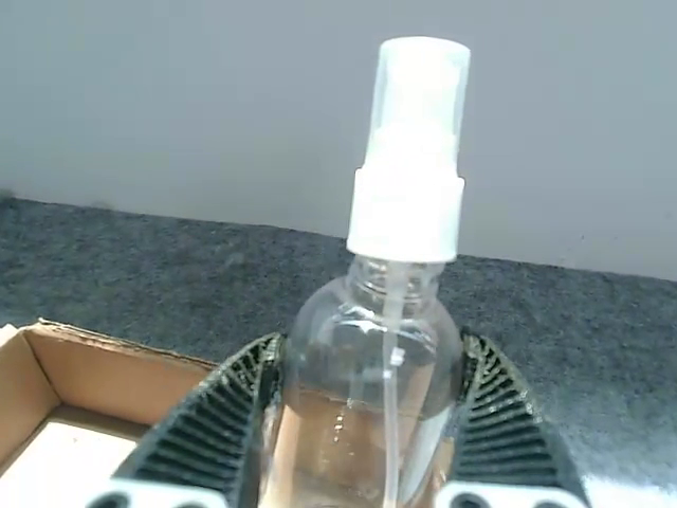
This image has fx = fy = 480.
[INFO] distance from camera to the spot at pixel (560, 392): 8.2 in
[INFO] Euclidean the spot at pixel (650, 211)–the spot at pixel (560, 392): 4.5 in
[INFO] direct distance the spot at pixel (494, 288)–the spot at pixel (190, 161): 7.1 in
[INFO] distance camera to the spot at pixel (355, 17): 8.3 in
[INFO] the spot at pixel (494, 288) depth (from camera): 10.2 in
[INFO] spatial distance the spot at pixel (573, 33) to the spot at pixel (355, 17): 3.7 in
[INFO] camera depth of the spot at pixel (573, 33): 8.1 in
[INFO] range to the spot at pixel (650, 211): 9.9 in
